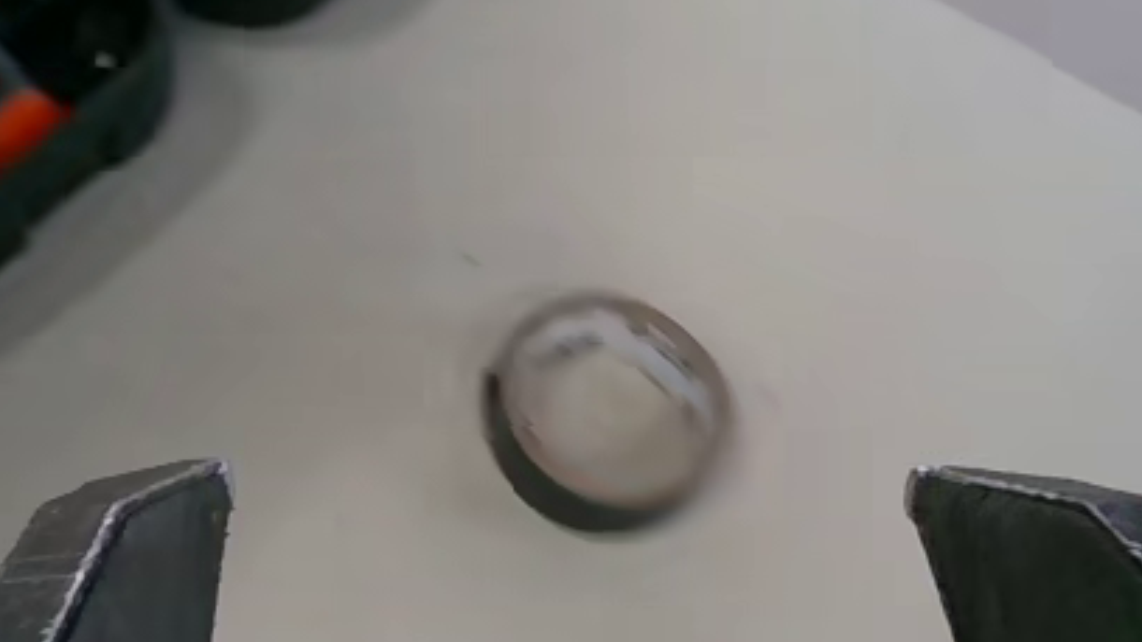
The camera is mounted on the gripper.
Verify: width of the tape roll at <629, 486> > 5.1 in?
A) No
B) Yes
A)

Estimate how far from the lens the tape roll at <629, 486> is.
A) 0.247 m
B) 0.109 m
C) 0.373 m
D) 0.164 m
A)

